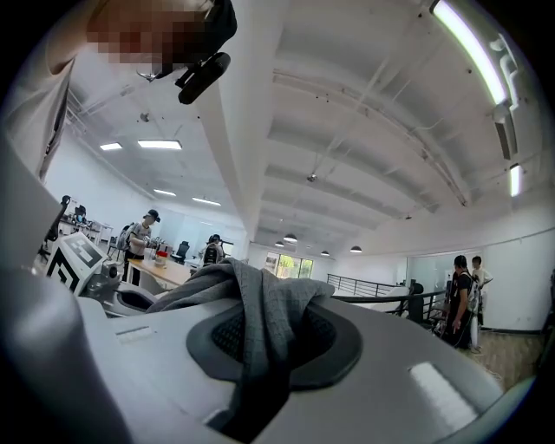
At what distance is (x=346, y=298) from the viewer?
1.292m

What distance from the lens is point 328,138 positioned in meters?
2.149

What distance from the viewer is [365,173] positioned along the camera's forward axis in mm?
2502

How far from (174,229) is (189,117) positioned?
463.4 centimetres

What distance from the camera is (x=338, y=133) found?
6.341 feet

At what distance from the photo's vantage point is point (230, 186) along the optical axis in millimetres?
1761

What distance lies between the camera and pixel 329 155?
7.911 feet

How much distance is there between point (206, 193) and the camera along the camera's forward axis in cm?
559.1

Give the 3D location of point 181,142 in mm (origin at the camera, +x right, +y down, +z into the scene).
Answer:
(-2518, -2144, 2682)

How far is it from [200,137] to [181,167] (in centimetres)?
195.5

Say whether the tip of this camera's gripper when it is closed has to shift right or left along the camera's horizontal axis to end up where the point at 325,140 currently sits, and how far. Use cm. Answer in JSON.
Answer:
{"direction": "right", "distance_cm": 94.7}

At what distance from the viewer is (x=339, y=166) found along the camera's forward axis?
284.0 centimetres

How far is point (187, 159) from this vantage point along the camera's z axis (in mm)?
3367

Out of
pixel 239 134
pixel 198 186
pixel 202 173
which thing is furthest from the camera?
pixel 198 186

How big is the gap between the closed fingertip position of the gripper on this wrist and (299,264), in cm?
781.1

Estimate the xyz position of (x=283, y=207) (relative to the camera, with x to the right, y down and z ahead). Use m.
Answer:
(0.242, -0.680, 5.457)

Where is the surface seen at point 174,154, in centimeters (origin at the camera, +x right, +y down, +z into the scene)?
(-312.8, -211.2, 313.3)

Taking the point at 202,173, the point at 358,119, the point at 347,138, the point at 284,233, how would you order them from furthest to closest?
1. the point at 284,233
2. the point at 202,173
3. the point at 347,138
4. the point at 358,119

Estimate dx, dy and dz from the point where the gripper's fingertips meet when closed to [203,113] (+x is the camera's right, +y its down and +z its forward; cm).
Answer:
(-51.8, -84.1, 58.8)

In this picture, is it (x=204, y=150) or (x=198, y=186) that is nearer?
(x=204, y=150)

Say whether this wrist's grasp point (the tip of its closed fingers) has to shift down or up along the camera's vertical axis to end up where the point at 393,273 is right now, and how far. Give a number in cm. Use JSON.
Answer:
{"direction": "down", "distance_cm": 186.3}

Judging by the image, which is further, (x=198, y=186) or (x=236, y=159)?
(x=198, y=186)

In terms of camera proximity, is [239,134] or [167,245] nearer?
[239,134]

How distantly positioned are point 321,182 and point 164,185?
6937 mm

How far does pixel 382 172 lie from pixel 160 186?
8.560m

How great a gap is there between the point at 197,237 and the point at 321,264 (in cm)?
684.2

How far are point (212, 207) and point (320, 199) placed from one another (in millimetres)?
4660
